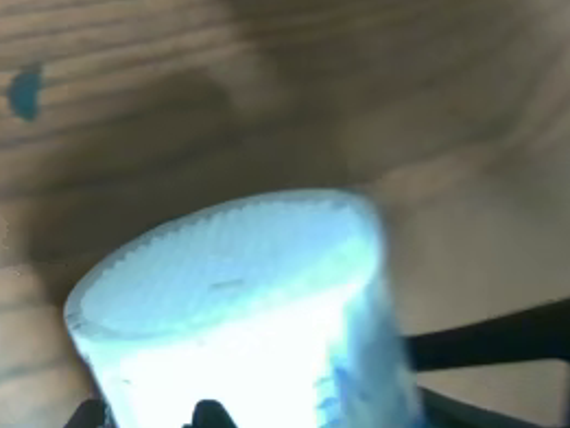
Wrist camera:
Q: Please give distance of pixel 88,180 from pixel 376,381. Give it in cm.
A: 9.4 centimetres
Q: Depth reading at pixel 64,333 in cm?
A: 19.3 centimetres
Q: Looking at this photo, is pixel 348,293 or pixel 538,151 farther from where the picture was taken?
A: pixel 538,151
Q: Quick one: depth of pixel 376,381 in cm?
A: 17.1 centimetres
